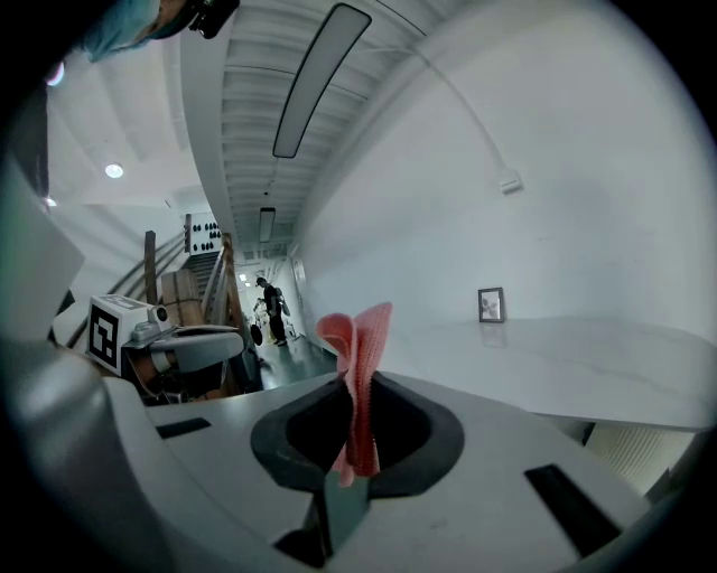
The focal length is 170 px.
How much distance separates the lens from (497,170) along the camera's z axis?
0.502 metres

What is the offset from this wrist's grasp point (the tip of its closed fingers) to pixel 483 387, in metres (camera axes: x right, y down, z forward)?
(0.281, 0.173, 0.191)

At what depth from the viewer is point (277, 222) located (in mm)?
2889

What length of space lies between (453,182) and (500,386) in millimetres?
847

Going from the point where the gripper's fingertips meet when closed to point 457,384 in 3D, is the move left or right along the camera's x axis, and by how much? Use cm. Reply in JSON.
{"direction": "right", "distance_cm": 23.9}

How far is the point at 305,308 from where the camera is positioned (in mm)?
3526

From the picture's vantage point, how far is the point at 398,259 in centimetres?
108.9

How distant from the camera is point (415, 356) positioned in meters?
0.560

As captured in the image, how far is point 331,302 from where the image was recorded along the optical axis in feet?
7.234

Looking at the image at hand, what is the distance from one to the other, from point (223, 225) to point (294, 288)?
7.215 ft

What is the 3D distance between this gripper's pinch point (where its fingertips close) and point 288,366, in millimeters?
3028

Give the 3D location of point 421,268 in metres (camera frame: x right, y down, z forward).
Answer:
(0.351, -0.114, 0.946)

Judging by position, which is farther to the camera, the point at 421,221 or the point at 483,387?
the point at 421,221

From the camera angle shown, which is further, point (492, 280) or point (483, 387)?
point (492, 280)

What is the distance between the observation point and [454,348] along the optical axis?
52.8 centimetres

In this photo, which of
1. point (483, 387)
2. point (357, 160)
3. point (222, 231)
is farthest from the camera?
point (222, 231)

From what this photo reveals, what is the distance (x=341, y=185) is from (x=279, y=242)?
250.5 centimetres

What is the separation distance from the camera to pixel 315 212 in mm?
2121

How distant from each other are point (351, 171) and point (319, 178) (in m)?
0.753

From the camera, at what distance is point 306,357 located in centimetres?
279.8

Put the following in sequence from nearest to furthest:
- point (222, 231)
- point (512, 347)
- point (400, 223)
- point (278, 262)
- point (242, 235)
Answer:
point (512, 347) → point (400, 223) → point (222, 231) → point (242, 235) → point (278, 262)

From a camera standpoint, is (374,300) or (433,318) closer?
(433,318)

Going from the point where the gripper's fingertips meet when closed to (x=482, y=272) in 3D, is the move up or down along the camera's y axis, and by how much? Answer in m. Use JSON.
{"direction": "up", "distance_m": 0.122}

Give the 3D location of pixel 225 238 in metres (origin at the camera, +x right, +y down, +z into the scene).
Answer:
(-2.210, -0.794, 2.247)

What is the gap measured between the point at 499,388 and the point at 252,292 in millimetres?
5421

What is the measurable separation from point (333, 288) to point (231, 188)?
1.844 m

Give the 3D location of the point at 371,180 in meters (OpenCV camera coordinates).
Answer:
(0.074, -0.810, 1.147)
